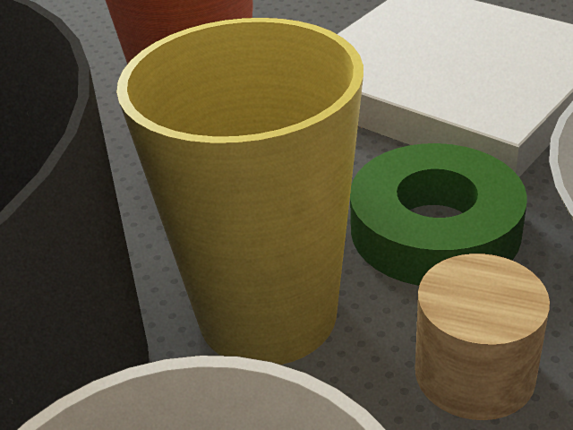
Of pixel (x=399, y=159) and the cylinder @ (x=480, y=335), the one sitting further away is pixel (x=399, y=159).
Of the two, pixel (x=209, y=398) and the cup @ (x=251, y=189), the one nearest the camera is pixel (x=209, y=398).
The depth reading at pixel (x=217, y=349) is 303 millimetres.
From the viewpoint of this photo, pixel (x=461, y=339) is 255 millimetres away.
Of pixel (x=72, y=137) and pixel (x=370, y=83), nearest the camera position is pixel (x=72, y=137).
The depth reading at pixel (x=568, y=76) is 398 millimetres.
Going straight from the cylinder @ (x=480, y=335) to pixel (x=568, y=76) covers 190 millimetres.
